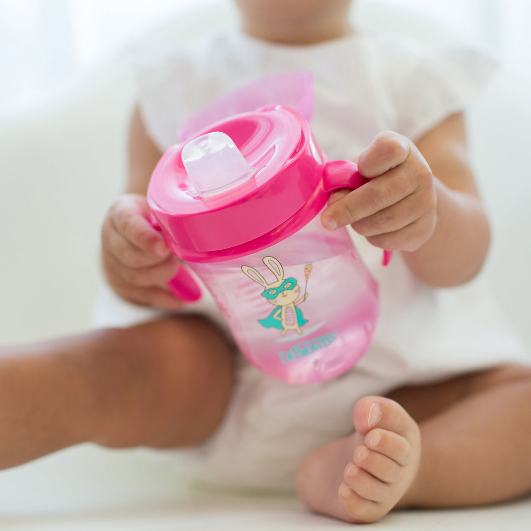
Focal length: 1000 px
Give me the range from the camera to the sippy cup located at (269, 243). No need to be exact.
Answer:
Roughly 17 inches.
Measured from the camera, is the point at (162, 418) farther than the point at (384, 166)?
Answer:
Yes.
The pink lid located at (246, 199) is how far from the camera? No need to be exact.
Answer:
Roughly 16 inches.
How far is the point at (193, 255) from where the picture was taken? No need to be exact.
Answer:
Roughly 17 inches.
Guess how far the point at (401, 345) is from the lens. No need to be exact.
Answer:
Roughly 23 inches.
